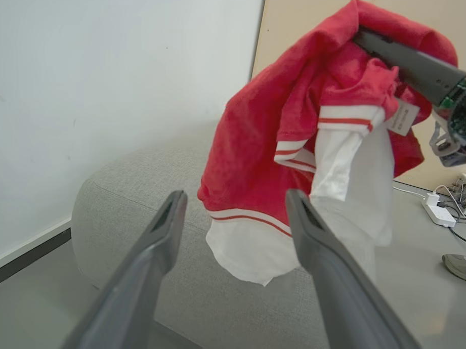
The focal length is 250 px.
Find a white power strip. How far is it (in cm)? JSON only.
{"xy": [437, 215], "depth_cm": 110.4}
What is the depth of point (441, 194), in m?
1.267
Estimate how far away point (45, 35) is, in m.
0.499
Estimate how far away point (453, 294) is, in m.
0.730
